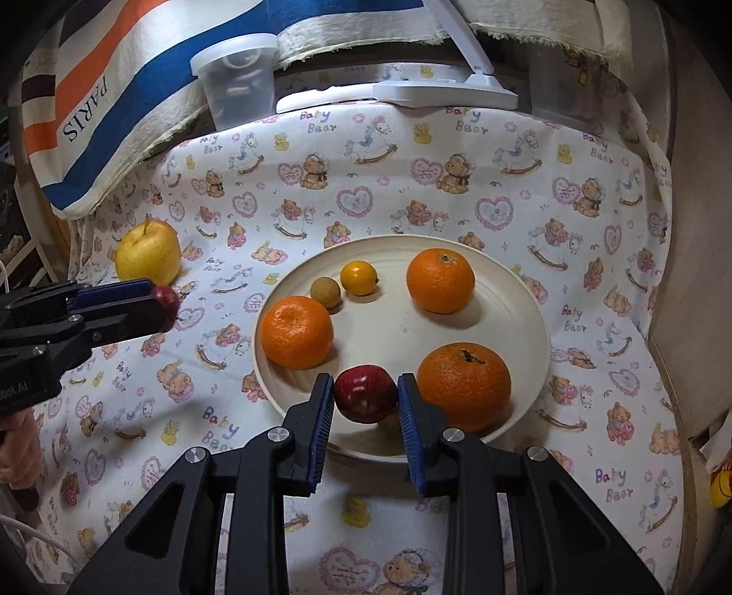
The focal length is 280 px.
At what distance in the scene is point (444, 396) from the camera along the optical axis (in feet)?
0.40

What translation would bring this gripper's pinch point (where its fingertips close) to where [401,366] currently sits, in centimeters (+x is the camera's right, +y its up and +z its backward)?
(2.1, 0.0, -4.3)

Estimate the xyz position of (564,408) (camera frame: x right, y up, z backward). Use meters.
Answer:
(0.136, -0.068, -0.148)

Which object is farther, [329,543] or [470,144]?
[470,144]

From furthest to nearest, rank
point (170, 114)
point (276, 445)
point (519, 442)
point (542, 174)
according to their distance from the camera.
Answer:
point (170, 114), point (542, 174), point (519, 442), point (276, 445)

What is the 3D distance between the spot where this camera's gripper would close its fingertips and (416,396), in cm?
3.2

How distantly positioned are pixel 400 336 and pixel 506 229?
5.65 inches

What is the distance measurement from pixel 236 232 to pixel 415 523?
1.105 ft

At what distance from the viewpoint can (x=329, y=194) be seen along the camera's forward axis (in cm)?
25.8

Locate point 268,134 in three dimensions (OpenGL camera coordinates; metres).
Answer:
(-0.096, 0.171, -0.225)

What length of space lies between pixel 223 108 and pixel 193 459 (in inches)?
12.90

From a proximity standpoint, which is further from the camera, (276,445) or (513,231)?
(513,231)

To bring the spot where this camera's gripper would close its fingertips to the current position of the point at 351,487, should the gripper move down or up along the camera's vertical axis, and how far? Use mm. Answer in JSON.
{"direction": "down", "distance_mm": 55}

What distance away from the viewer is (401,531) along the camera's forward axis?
0.339 ft

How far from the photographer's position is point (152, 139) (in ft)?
0.73

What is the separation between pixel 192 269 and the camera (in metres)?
0.29

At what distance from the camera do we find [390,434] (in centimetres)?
13.7

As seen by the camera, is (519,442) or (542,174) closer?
(519,442)

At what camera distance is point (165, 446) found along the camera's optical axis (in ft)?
0.44

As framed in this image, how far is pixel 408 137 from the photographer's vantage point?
206 mm

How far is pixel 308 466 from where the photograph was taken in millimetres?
71

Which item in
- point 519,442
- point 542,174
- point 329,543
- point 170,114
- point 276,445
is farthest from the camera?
point 170,114

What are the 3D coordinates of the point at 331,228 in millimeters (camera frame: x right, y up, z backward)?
(-35, 83, -280)

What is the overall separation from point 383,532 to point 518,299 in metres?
0.18

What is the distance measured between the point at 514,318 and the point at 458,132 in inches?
6.25

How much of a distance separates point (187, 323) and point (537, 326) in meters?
0.29

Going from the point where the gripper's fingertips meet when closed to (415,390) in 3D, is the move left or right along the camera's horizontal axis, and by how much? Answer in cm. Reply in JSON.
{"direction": "right", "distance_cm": 1.8}
